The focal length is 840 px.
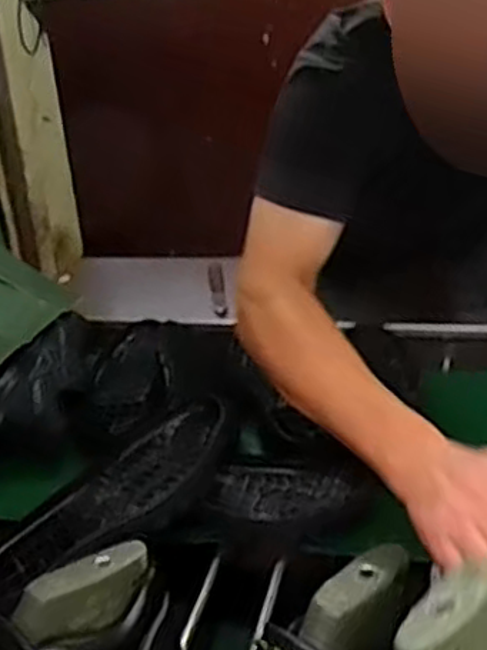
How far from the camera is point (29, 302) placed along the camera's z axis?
109.5 cm

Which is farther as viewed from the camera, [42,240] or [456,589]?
[42,240]

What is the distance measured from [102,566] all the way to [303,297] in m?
0.29

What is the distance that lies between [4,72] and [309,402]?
728mm

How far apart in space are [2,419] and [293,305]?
15.81 inches

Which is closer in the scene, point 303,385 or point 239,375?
point 303,385

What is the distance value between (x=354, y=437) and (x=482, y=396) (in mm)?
411

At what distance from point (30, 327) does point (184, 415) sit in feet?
0.88

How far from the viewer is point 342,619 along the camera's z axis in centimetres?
62.9

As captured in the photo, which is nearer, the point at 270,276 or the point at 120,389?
the point at 270,276

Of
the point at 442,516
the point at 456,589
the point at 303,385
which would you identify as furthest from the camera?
the point at 303,385

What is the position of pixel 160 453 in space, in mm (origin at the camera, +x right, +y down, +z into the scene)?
(-87, 132, 903)

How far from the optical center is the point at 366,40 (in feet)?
2.72

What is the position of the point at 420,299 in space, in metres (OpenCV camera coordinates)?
(0.246, -0.037, 1.168)

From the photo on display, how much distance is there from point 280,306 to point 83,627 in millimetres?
307

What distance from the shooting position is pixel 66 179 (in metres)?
1.43

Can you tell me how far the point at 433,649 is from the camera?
0.52 metres

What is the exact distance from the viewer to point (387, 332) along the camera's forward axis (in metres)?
1.16

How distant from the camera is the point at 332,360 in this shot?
2.434 feet

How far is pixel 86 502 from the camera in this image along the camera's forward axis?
0.86 m

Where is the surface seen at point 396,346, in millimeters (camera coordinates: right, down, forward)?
(205, 27, 1139)

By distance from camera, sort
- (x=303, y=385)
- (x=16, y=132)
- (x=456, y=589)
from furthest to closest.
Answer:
(x=16, y=132) → (x=303, y=385) → (x=456, y=589)

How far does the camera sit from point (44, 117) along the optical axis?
1.34 meters
